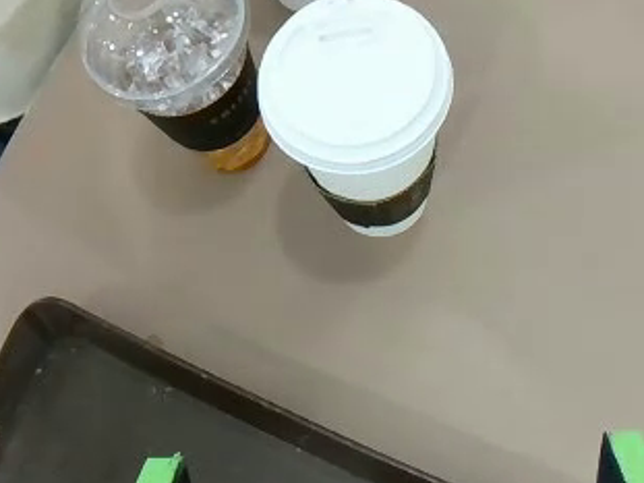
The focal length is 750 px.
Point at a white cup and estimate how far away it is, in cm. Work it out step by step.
Location: (355, 69)
Opposite edges: (260, 88), (437, 130)
Apparent span = sqrt((437 - 260)^2 + (130 - 88)^2) = 182 px
True span ≈ 8.3 cm
Distance from the camera = focal length * true span / apparent span = 750 * 8.3 / 182 = 34.2 cm
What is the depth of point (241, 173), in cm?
51.4
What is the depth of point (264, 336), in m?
0.477
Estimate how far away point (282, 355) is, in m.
0.471
